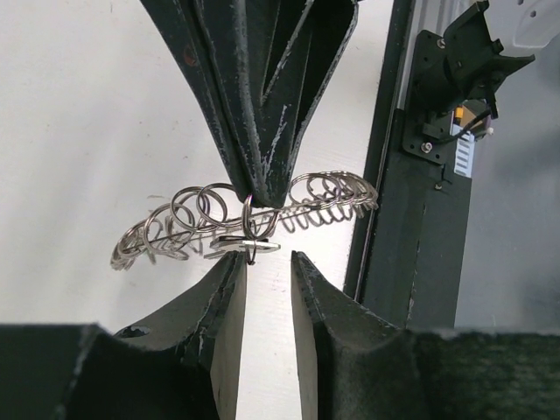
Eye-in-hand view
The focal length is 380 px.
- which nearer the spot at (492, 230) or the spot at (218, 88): spot at (218, 88)
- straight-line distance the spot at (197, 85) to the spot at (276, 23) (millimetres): 35
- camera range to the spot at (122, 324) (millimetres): 375
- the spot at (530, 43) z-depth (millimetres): 381
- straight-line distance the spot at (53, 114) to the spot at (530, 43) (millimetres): 494
